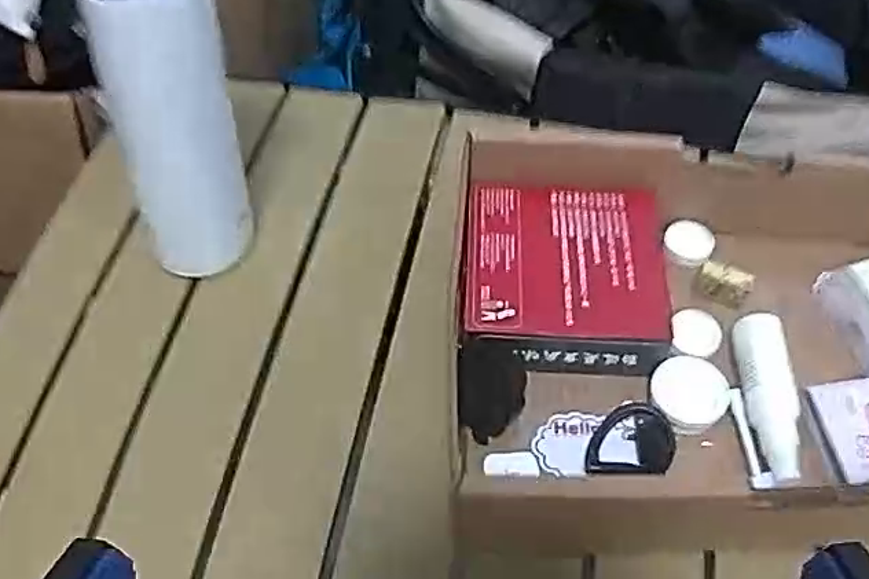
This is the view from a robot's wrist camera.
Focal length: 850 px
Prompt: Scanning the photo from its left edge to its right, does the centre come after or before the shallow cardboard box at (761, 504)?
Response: Before

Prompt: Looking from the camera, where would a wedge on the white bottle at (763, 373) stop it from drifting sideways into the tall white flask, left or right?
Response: Left

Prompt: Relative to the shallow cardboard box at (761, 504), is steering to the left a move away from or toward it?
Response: Away from

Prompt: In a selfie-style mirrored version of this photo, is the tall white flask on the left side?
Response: No

